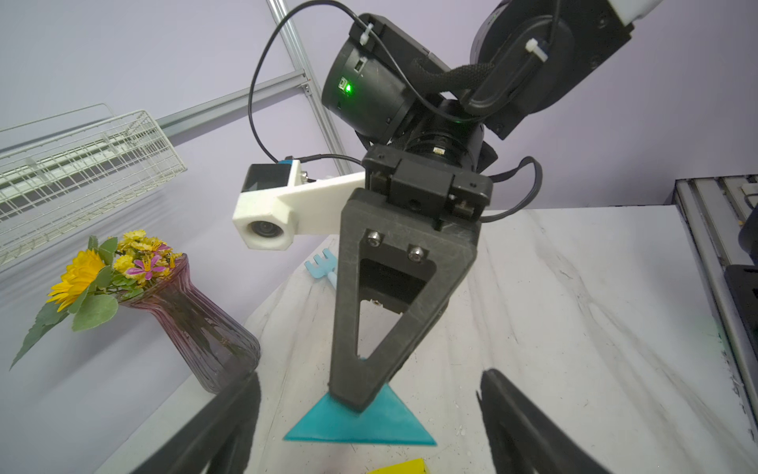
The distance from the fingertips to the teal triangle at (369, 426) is 0.8 in.
